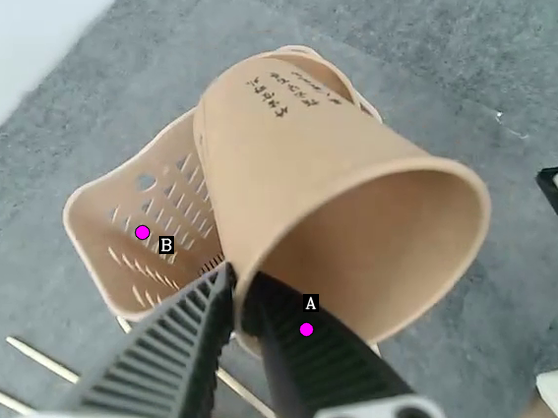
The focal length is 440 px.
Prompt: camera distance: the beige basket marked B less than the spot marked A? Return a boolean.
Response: False

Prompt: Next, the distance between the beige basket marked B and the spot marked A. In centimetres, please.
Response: 18.9

